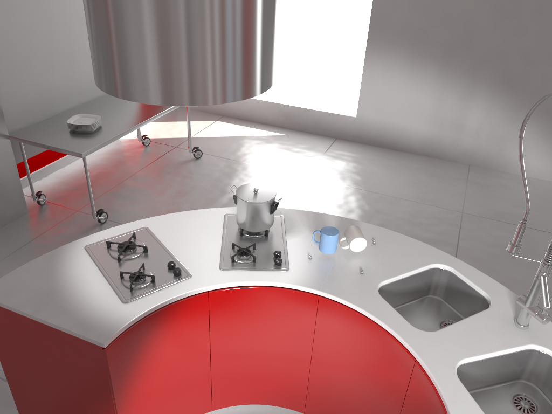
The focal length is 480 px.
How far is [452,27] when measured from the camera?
4.64m

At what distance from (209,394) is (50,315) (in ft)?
2.87

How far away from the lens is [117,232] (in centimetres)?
223

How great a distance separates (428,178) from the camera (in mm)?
4852

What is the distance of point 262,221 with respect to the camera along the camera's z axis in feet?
7.21

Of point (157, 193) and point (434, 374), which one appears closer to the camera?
point (434, 374)

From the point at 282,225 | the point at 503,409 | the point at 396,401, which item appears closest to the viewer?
the point at 503,409

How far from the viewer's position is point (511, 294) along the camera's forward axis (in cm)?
199

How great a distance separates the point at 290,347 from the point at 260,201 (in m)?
0.67

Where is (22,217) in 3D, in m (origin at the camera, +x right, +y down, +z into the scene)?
(-2.06, 0.09, 3.89)

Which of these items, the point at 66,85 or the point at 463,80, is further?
the point at 463,80

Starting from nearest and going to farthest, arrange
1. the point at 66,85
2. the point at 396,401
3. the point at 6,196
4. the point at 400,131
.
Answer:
1. the point at 396,401
2. the point at 6,196
3. the point at 66,85
4. the point at 400,131

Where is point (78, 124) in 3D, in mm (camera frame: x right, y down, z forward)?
(-1522, -637, 3682)

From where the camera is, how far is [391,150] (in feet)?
17.8

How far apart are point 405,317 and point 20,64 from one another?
3.34 metres

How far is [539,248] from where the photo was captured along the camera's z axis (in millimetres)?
3867

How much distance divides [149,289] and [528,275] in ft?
9.51

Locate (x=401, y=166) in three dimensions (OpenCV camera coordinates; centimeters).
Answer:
(133, -43, 506)

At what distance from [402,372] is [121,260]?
1.23 metres

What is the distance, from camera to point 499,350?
1.72 meters

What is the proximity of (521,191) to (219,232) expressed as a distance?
363cm

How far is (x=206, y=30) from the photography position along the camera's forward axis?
140 centimetres

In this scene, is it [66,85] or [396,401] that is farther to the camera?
[66,85]
